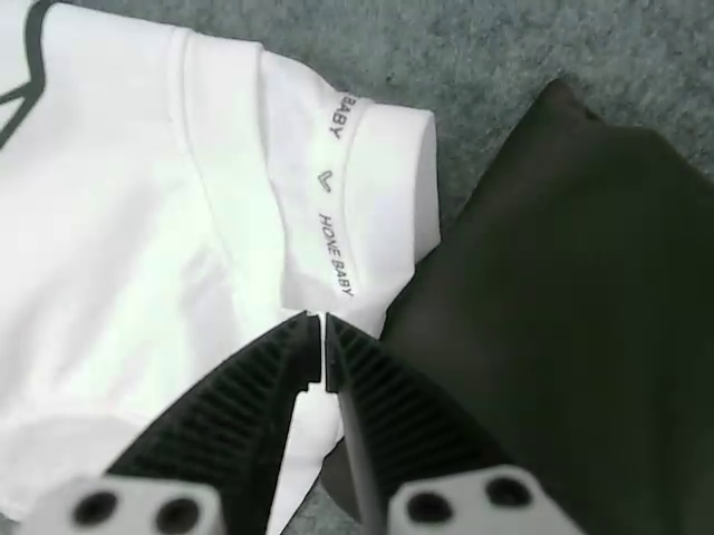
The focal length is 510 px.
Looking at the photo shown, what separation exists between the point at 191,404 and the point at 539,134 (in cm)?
11.1

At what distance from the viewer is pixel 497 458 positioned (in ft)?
0.281

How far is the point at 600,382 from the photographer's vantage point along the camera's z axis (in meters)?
0.157

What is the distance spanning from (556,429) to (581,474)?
0.061ft

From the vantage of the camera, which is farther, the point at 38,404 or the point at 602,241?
the point at 38,404

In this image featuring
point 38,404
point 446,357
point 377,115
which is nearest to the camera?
point 377,115

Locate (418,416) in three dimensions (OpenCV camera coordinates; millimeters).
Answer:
(13, 29, 95)

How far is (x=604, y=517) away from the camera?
0.550ft

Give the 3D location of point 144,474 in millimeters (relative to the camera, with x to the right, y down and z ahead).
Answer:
(-33, 34, 81)

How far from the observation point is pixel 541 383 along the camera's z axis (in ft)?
0.517

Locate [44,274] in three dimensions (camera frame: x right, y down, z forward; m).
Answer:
(-0.100, 0.004, 0.165)

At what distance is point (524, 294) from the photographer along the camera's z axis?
15.1cm

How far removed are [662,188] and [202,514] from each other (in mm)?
136

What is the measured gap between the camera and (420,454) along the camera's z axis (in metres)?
0.087

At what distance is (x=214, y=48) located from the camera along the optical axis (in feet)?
0.444

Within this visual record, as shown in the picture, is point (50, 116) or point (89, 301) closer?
point (50, 116)

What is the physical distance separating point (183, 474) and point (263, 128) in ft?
0.306

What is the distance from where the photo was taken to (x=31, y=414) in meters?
0.186

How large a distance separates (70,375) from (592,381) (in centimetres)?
17.5

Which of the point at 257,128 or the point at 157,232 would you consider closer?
the point at 257,128

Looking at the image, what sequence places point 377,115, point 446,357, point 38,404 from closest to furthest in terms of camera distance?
point 377,115
point 446,357
point 38,404

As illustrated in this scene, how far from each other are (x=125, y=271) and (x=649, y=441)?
0.581 feet

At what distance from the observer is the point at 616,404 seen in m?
0.159
